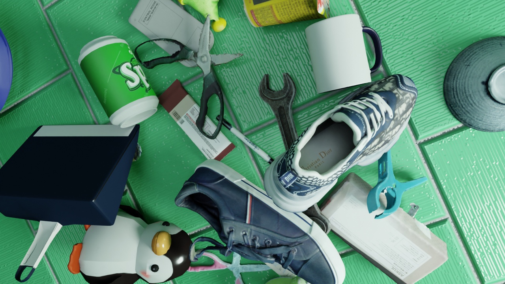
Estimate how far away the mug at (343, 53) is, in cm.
53.6
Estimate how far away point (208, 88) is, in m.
0.599
